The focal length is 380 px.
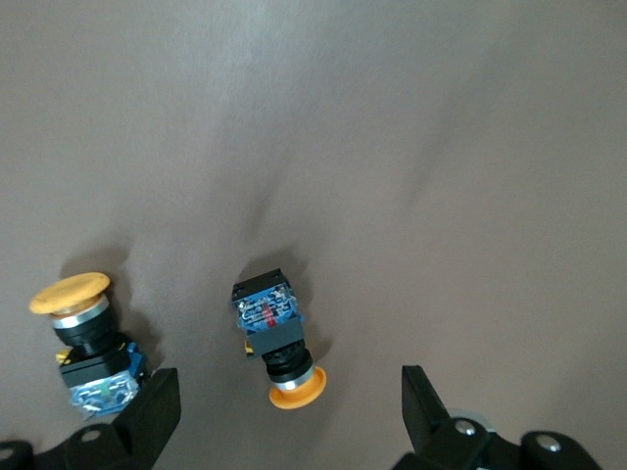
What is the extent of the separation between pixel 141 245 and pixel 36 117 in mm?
86

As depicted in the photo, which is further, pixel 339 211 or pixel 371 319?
pixel 371 319

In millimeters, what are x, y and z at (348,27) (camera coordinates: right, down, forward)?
(19, -122, 220)

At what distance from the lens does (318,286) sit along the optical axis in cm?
25.4

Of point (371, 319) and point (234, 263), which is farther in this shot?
point (371, 319)

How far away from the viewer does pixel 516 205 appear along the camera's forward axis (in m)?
0.269

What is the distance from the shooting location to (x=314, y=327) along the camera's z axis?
0.854 feet

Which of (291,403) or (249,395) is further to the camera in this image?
(249,395)

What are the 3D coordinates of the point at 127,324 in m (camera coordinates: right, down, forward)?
(-0.117, 0.055, 0.235)

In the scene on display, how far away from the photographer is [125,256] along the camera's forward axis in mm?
225

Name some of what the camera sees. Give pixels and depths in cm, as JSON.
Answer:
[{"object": "yellow button", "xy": [276, 337], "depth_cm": 22.4}]

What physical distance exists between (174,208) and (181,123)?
49 millimetres

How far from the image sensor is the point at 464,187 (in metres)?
0.258

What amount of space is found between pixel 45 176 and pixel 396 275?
0.221 metres

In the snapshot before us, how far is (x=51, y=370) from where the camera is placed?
0.762 feet

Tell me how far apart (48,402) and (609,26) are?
0.439 metres

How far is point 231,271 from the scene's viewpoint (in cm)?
24.0

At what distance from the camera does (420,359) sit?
0.284 m
